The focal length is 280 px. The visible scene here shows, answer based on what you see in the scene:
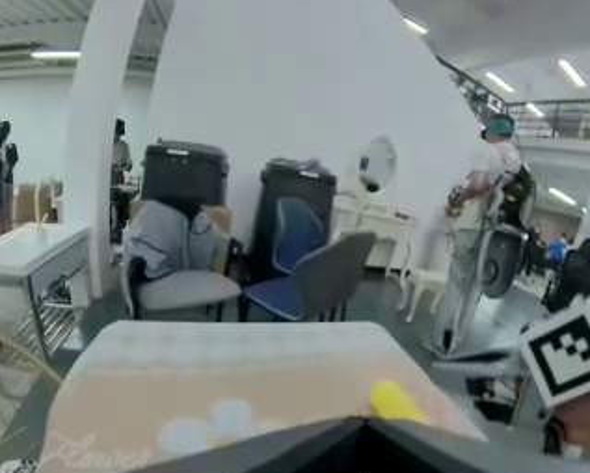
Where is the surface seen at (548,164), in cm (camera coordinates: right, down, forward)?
(410.1, -137.9, 348.0)

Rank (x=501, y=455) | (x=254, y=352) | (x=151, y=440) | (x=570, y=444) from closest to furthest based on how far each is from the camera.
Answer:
(x=501, y=455) → (x=570, y=444) → (x=151, y=440) → (x=254, y=352)

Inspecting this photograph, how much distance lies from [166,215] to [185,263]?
0.840 feet

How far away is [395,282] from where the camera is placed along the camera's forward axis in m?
3.068

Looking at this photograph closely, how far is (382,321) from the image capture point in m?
2.114

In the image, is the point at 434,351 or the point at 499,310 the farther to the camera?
the point at 499,310

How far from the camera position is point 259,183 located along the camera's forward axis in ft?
8.797

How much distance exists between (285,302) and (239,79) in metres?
2.123

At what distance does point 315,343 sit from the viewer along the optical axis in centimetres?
56.0

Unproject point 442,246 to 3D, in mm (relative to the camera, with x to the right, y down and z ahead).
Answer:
(1758, 90, 3064)

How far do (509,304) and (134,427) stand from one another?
146.43 inches

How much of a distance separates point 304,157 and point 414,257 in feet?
5.968

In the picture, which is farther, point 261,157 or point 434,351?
point 261,157

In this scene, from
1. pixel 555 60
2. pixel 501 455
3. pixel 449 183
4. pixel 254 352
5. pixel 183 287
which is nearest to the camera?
pixel 501 455

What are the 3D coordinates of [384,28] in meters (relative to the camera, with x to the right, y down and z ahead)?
(0.819, -2.217, 2.550)

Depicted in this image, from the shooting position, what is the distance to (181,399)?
373 mm

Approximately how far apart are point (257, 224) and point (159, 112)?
1.363 m

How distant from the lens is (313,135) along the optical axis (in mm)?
2692

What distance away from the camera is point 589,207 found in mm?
2728

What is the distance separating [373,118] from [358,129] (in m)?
0.213

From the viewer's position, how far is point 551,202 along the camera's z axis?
15.385ft

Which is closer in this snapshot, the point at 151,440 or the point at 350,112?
the point at 151,440

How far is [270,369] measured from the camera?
466 millimetres
